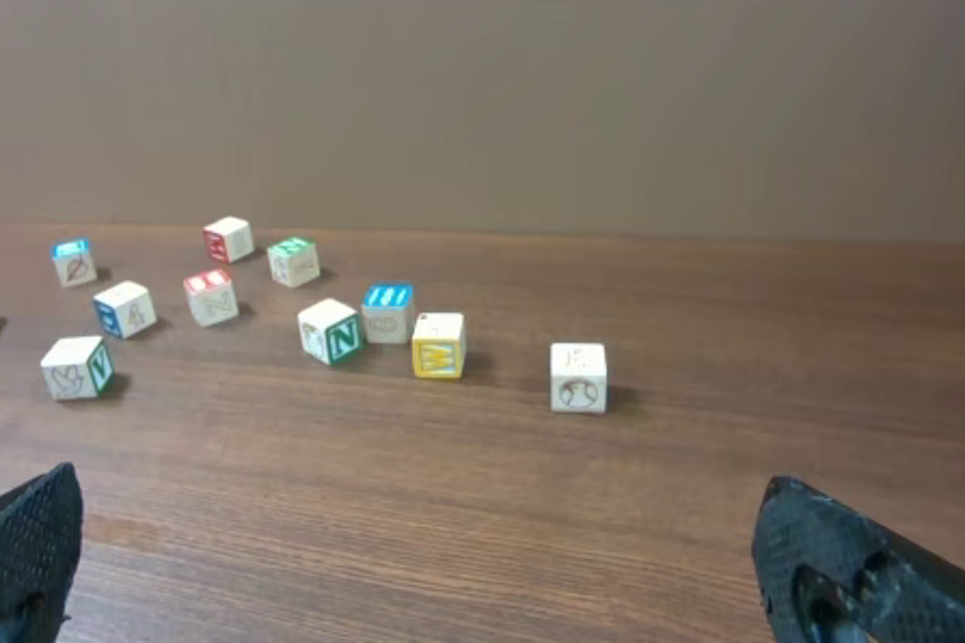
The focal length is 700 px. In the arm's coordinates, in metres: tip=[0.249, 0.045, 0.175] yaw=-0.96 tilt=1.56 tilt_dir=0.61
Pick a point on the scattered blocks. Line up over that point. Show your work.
Scattered blocks: pixel (329, 333)
Where the gripper would land: below the picture
Gap right in the picture ~ -0.074 m
Gap up in the picture ~ 0.324 m
Picture right, in the arm's axes = (cos(yaw), sin(yaw)) = (cos(-0.96), sin(-0.96)) = (0.574, -0.819)
Picture up, in the arm's axes = (-sin(yaw), cos(yaw)) = (0.819, 0.574)
Move = gap right * picture right + gap up * picture up = -0.074 * (0.574, -0.819) + 0.324 * (0.819, 0.574) = (0.223, 0.247) m
Target = tip + move = (0.249, 0.045) + (0.223, 0.247) = (0.472, 0.292) m
Length of the move = sqrt(0.223**2 + 0.247**2) = 0.333 m
Already lined up (within 0.02 m)? 0.333 >= 0.02, so no
